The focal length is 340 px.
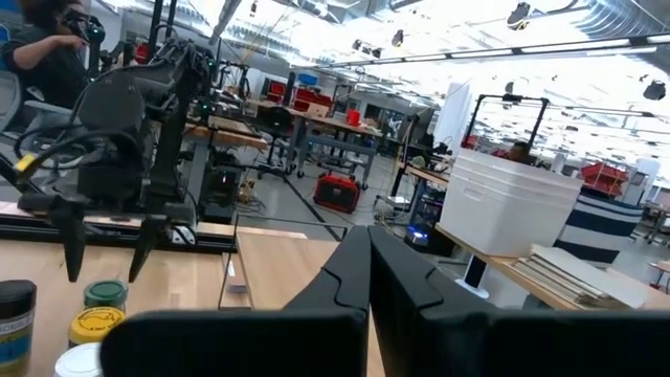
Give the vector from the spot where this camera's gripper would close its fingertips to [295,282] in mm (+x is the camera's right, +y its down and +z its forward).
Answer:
(-61, 110, 348)

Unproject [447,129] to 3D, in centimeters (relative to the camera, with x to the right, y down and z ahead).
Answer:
(153.2, -76.8, 453.7)

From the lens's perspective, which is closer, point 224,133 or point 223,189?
point 224,133

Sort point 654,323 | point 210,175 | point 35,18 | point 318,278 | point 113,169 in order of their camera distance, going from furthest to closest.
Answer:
point 210,175
point 35,18
point 113,169
point 318,278
point 654,323

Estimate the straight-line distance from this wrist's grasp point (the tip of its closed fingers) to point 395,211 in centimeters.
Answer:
440.7

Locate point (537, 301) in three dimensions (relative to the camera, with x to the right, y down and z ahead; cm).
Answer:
(78.8, 44.0, 129.6)

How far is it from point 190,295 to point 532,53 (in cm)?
484.3

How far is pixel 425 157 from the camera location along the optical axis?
12.273 ft

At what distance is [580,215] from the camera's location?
1.252 metres

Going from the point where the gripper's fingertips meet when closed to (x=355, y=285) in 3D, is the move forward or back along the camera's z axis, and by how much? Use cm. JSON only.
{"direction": "back", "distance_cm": 4.2}

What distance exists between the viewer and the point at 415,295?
6.4cm

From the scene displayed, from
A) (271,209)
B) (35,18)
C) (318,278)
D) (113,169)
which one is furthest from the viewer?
(271,209)

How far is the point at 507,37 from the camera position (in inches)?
169.27

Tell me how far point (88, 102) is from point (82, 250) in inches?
7.01

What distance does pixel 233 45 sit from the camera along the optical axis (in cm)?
493.6

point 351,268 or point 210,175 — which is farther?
point 210,175

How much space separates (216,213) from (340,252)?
297.6cm

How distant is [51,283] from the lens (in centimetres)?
54.5

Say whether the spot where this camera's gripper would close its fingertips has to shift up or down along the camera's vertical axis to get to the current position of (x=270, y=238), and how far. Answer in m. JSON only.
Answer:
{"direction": "down", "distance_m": 0.069}

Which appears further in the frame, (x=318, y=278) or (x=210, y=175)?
(x=210, y=175)

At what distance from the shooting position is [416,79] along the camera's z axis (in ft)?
17.395

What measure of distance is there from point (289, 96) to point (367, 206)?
1.848m

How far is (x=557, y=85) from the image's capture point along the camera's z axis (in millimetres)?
4502

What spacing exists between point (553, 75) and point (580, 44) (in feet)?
2.712

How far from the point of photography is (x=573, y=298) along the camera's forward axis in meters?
0.927

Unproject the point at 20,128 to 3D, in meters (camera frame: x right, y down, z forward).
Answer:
(-1.938, -0.362, 2.085)

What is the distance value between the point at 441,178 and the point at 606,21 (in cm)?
214.8
